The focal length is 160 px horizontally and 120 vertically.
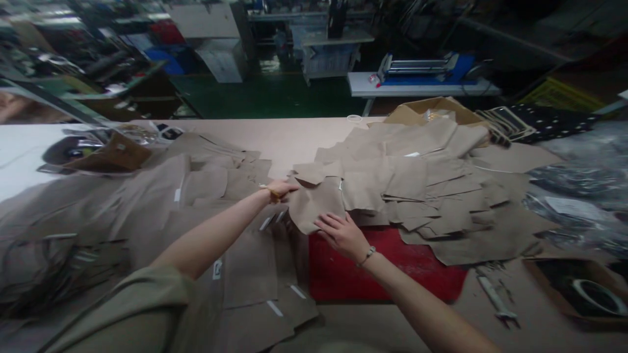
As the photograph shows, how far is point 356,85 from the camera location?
1.339m

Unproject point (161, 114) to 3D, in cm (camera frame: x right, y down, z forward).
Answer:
(-144.1, -82.0, 153.9)

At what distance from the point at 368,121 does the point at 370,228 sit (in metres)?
0.793

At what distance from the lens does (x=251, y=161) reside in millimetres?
744

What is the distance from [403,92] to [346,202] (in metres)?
1.499

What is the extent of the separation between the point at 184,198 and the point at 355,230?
1.929 ft

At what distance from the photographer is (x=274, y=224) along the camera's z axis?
546mm

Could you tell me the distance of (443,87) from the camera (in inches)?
49.94

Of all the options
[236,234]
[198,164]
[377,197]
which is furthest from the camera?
[198,164]

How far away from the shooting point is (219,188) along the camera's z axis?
0.576m

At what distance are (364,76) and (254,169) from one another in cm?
155.5

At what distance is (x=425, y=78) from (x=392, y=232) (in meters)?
1.663

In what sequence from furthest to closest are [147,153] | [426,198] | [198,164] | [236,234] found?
1. [147,153]
2. [198,164]
3. [426,198]
4. [236,234]

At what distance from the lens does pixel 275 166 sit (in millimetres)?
721

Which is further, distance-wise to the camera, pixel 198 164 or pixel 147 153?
pixel 147 153

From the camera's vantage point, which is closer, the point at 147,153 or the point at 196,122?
the point at 147,153

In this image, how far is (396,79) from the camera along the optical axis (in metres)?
1.278

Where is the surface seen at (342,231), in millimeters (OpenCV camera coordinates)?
(83, 167, 357)

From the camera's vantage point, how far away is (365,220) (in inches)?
21.00

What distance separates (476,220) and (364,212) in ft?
1.174

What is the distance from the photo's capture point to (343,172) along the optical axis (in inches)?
23.93

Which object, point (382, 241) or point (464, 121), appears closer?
point (382, 241)

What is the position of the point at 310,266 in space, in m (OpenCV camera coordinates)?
(0.012, 0.366, 0.476)
